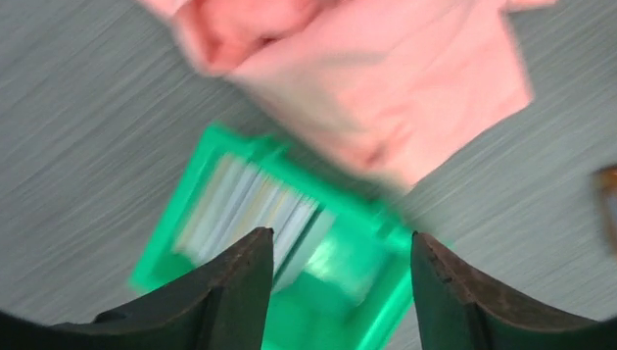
The estimated depth of the spot at column 382, row 150 from the camera is 0.300 metres.
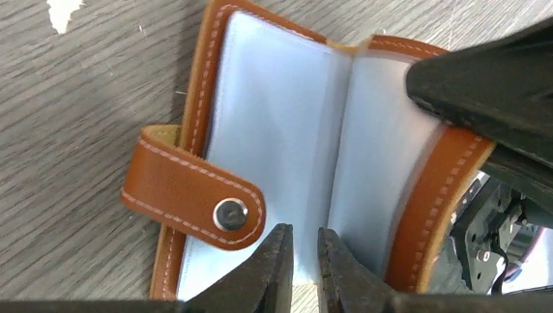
The estimated depth of the spot at column 306, row 111 from the camera is 0.146 metres.
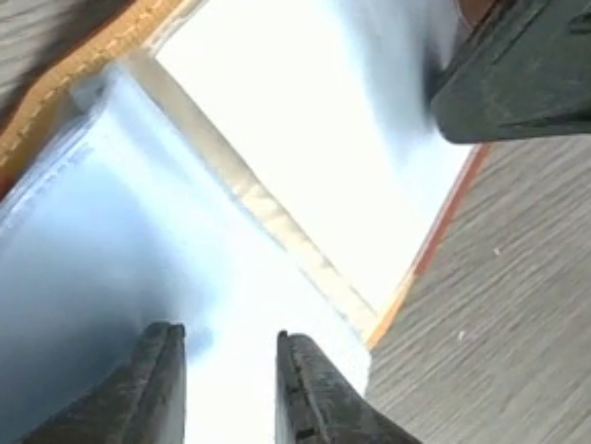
The estimated depth of the spot at column 585, row 140 from the camera is 0.256 metres.
